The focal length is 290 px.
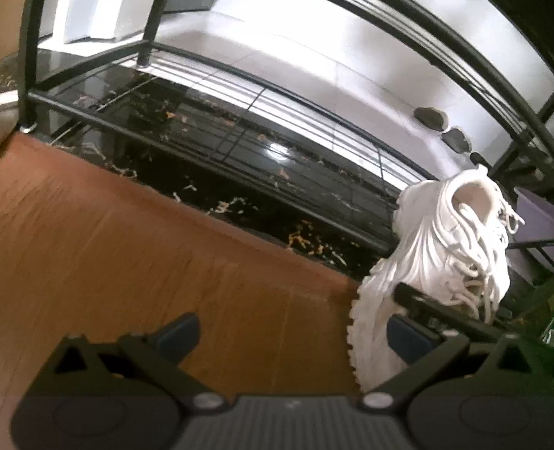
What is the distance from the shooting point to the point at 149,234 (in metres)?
0.248

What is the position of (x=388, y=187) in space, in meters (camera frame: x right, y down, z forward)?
(0.208, -0.073, 0.513)

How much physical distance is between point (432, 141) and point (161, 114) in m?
1.035

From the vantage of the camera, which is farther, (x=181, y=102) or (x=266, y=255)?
(x=181, y=102)

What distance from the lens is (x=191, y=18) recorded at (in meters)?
0.958

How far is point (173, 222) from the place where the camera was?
0.881 ft

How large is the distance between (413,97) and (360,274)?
1.436 metres

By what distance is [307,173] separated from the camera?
42.4 cm

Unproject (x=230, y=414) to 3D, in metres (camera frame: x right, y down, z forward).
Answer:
(-0.011, 0.041, 0.053)

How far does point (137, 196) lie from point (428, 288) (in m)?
0.285

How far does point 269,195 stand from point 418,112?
1.282 m

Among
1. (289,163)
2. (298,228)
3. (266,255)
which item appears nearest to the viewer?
(266,255)

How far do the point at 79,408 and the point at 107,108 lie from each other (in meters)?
0.420

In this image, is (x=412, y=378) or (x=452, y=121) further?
(x=452, y=121)

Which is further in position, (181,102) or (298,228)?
(181,102)

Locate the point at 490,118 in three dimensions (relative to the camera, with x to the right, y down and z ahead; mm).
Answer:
(1243, -665, 1279)

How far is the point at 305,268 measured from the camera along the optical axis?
0.975 ft

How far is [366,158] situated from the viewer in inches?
21.99

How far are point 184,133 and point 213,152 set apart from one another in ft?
0.171

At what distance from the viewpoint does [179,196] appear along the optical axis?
0.293 metres

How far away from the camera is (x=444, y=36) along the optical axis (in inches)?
5.82

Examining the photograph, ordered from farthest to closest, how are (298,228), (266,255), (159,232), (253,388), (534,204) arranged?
1. (534,204)
2. (298,228)
3. (266,255)
4. (159,232)
5. (253,388)

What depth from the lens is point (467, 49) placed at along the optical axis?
5.80 inches
